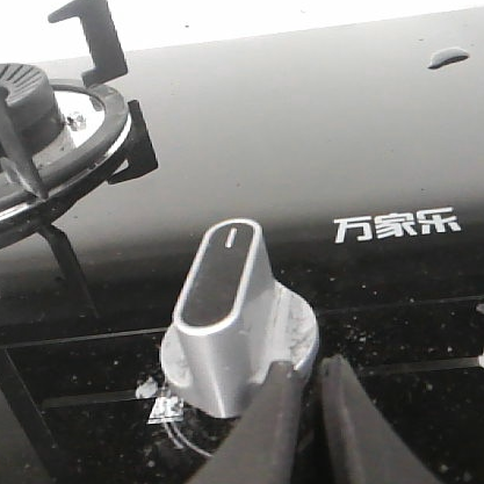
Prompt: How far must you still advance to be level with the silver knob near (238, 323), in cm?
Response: about 1.5 centimetres

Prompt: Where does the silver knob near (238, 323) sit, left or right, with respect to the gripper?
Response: left

